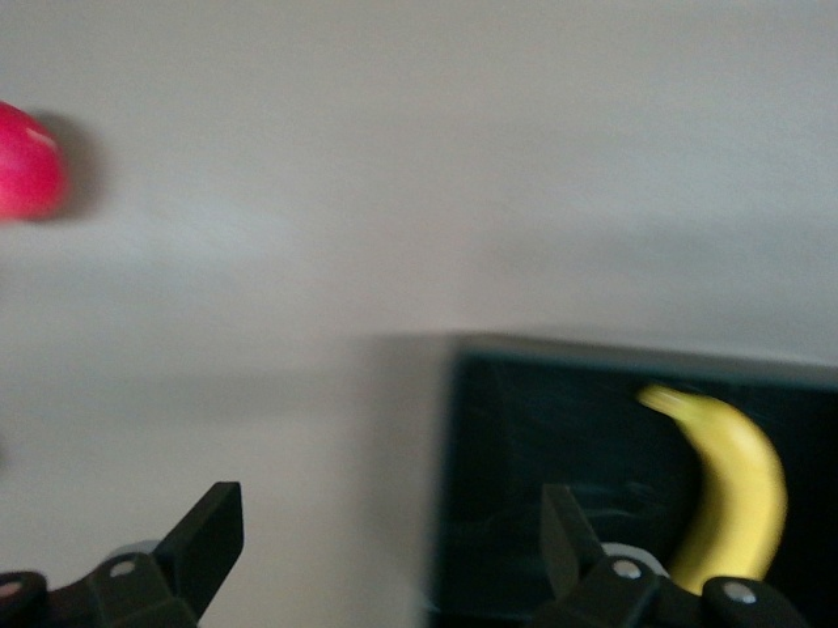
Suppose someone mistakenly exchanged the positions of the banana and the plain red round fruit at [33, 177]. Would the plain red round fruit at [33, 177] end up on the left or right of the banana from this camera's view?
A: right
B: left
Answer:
A
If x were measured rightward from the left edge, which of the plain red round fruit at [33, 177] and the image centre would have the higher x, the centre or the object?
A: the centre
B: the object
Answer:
A
